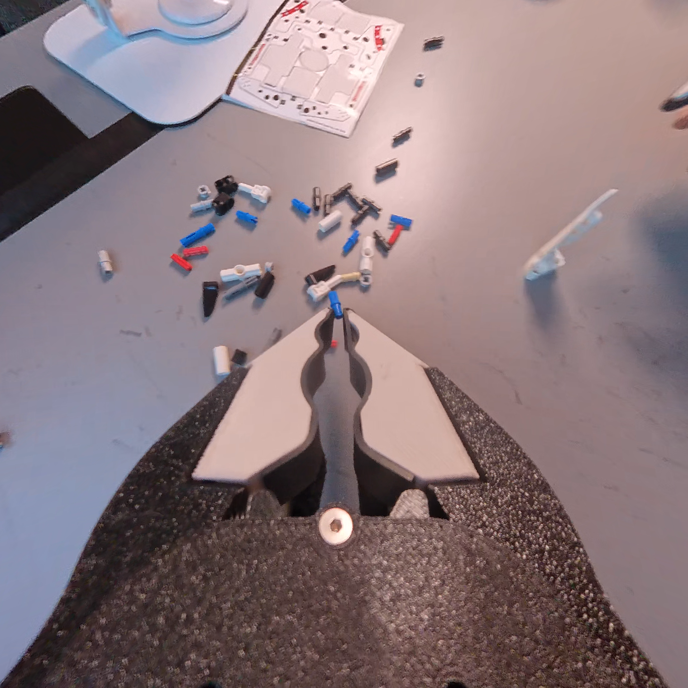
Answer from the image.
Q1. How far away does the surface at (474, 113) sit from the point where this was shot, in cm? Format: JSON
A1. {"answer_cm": 22.6}

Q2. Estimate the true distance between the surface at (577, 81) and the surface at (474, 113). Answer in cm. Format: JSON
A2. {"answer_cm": 9.4}

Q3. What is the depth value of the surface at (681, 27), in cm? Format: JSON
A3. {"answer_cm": 25.0}

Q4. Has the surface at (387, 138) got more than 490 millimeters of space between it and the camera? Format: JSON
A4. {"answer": false}

